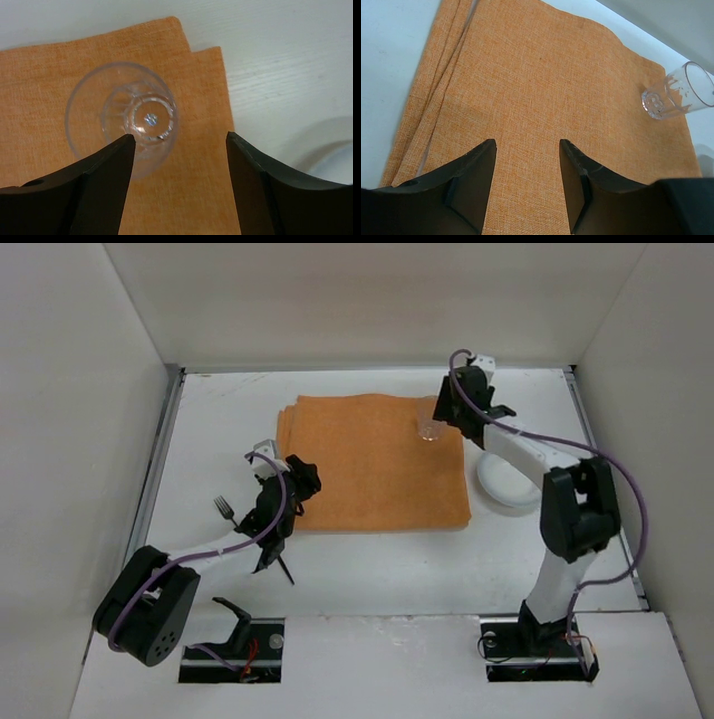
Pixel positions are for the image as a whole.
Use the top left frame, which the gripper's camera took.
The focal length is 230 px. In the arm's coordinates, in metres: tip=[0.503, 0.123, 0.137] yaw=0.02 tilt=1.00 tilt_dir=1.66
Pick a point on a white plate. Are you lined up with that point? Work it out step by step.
White plate: at (345, 148)
Going straight down, the gripper lands at: (192, 137)
Offset right in the image ≈ 0.155 m
Offset up in the image ≈ -0.013 m
Image right, in the arm's axes = (cos(yaw), sin(yaw)) = (cos(0.02), sin(0.02)) = (1.000, 0.020)
Image up, in the arm's axes = (-sin(yaw), cos(yaw)) = (-0.020, 1.000)
Move = offset right × image right + offset up × image up = 0.155 × (1.000, 0.020) + (-0.013) × (-0.020, 1.000) = (0.155, -0.010) m
Target = tip + move = (0.503, 0.123) + (0.155, -0.010) = (0.658, 0.113) m
Length of the move = √(0.155² + (-0.010)²) = 0.155 m
Lined up (within 0.02 m)? 0.155 ≥ 0.02, so no
